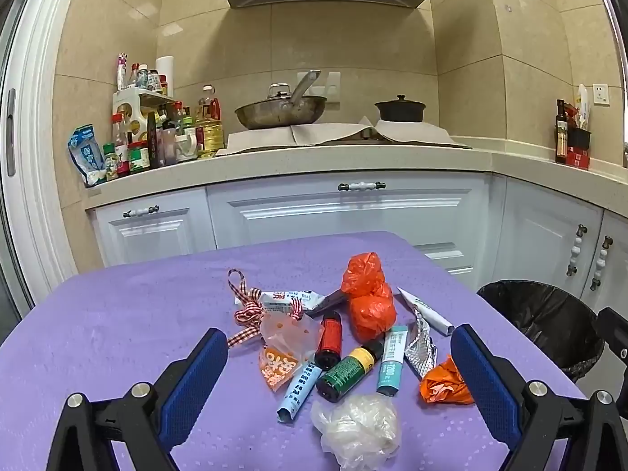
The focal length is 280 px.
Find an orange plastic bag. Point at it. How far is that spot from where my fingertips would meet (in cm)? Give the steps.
Where the fingertips would meet: at (337, 325), depth: about 13.1 cm
Orange plastic bag: at (373, 313), depth: about 25.1 cm
Forward = object depth - fingertip depth = 25.1 - 13.1 = 12.0 cm
Right of the fingertips: about 3.3 cm
Down from the fingertips: about 2.1 cm
Distance = sqrt(forward^2 + right^2 + down^2) = sqrt(12.0^2 + 3.3^2 + 2.1^2) = 12.6 cm
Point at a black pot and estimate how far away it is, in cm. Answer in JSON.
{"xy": [398, 110], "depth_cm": 85.6}
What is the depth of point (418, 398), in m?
0.198
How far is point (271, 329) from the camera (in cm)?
21.4
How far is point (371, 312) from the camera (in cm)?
25.2
